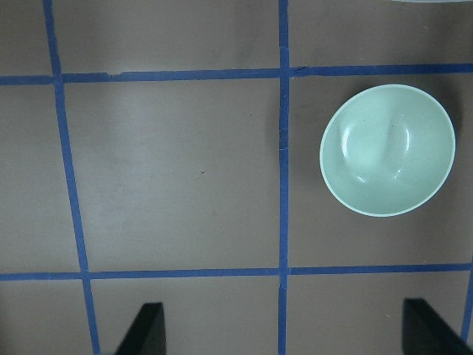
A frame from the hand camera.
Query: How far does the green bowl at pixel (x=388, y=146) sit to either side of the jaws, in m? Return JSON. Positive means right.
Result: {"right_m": 0.141}
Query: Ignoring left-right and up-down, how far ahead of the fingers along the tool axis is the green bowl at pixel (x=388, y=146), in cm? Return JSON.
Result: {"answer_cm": 29.0}
